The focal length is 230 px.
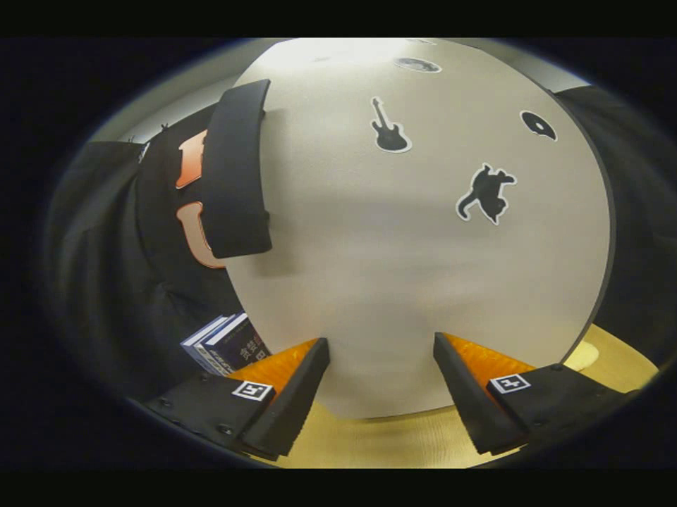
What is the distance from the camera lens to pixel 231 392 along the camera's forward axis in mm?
72

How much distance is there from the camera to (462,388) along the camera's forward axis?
3.12 inches

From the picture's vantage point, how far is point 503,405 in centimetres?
5.0

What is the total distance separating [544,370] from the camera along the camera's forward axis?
0.193 ft

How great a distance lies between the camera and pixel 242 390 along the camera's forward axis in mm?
75

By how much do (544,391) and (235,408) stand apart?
0.12 metres

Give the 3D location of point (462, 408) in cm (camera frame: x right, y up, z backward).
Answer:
(5.5, -8.5, -7.4)

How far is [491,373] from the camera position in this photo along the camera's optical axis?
0.08 meters

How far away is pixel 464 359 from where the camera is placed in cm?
10.0

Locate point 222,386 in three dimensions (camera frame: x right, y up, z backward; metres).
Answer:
(-0.054, -0.064, -0.075)

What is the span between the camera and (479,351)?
102 mm
